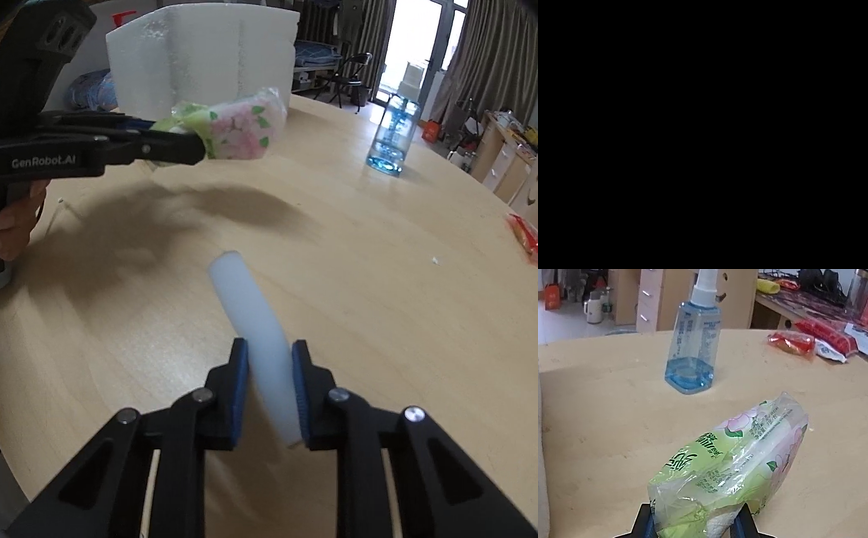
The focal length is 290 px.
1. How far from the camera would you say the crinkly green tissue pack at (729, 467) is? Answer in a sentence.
It's 4.4 inches away.
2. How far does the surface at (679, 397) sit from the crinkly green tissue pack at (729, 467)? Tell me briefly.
Close to 7.0 inches.
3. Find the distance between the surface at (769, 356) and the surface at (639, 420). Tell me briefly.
Estimated: 9.7 inches.
